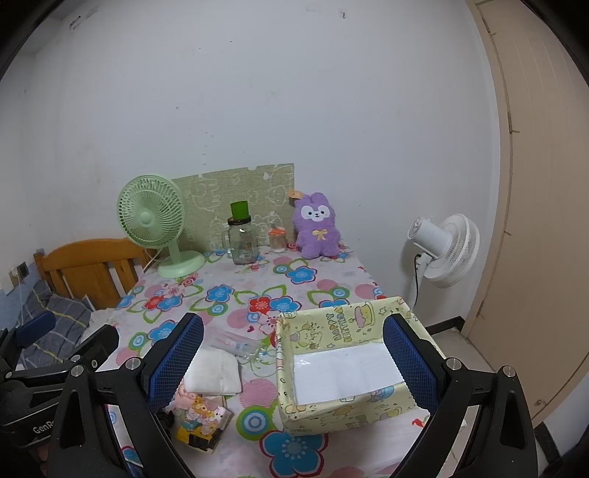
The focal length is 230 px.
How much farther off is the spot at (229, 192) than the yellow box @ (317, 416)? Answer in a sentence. The depth of the spot at (229, 192) minus the depth of the yellow box @ (317, 416) comes out to 553mm.
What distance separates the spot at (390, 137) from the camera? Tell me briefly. The spot at (390, 137) sits 697mm from the camera.
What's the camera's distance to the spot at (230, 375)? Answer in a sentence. Looking through the camera, the spot at (230, 375) is about 290mm away.
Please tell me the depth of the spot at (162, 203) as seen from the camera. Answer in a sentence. The distance between the lens and the spot at (162, 203) is 510mm.
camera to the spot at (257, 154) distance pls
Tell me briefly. The spot at (257, 154) appears at a camera distance of 692mm.
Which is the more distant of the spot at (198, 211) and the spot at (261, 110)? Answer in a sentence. Comparing how far the spot at (198, 211) and the spot at (261, 110) are from the camera, the farther is the spot at (198, 211).
